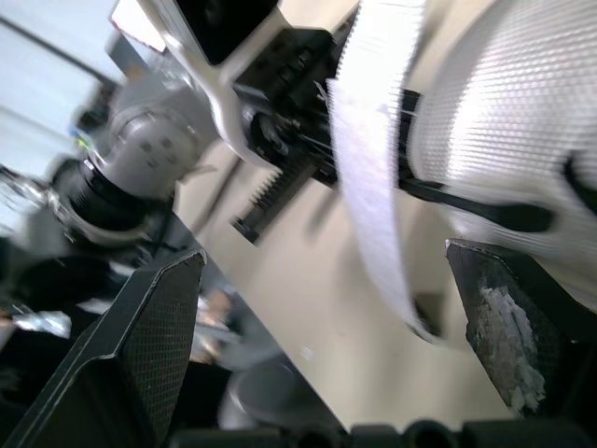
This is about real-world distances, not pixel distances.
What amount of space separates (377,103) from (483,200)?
33 mm

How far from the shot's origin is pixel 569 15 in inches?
2.50

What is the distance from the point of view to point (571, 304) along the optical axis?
0.06 m

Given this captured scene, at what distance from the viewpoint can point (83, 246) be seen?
24.8 cm

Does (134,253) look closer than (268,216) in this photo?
No

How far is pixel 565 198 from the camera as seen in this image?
0.07 m

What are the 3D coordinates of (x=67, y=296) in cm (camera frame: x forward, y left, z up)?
(25.6, 16.2, -4.7)

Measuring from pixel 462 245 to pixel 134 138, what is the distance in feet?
0.59

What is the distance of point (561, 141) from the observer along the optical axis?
0.209 feet

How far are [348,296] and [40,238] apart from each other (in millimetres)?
217

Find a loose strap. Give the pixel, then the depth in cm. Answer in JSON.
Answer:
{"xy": [374, 177], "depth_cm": 9.1}

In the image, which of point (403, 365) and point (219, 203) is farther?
point (219, 203)

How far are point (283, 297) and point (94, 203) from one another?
5.31 inches

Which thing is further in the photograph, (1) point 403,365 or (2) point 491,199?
(1) point 403,365

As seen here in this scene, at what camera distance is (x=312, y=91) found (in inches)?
5.47

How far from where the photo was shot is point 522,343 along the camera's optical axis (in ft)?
0.22

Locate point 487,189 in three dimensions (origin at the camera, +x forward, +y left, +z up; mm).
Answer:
(81, -43, 9)

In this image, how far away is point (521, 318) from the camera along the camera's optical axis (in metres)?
0.07
